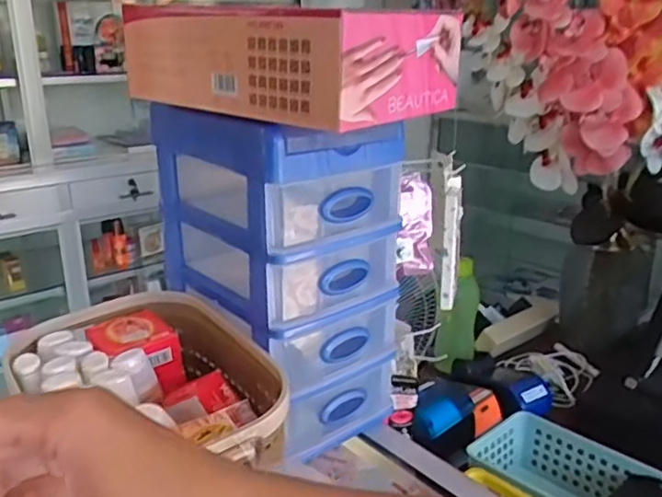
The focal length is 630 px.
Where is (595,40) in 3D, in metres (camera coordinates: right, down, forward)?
(0.407, -0.319, 0.973)

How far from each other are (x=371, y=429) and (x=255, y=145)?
10.51 inches

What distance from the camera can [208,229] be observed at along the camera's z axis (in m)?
0.507

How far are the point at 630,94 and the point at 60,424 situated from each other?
98.2 centimetres

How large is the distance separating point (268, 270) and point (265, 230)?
2.9cm

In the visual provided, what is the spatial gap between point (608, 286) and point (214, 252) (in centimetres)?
85.8

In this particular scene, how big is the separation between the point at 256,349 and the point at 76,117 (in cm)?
190.2

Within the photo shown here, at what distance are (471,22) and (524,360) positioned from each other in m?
0.610

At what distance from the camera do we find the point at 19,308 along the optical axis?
179.5 cm

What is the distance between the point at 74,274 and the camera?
1713 mm

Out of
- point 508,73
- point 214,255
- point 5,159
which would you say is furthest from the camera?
point 5,159

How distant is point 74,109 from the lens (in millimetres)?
2104

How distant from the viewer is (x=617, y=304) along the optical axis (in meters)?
1.150

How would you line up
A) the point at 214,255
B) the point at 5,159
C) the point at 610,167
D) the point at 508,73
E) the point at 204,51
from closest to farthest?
the point at 204,51
the point at 214,255
the point at 610,167
the point at 508,73
the point at 5,159

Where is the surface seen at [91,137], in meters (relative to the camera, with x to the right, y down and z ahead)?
(-0.803, -0.372, 2.119)

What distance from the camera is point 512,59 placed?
1098mm

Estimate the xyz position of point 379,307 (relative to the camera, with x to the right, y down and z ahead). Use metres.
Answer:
(0.041, 0.050, 0.537)

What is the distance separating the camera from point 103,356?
0.471m

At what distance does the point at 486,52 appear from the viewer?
1127 millimetres

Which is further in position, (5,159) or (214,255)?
(5,159)

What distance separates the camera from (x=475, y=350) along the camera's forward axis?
43.14 inches

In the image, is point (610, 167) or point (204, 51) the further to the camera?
point (610, 167)

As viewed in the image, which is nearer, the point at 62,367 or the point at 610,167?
the point at 62,367
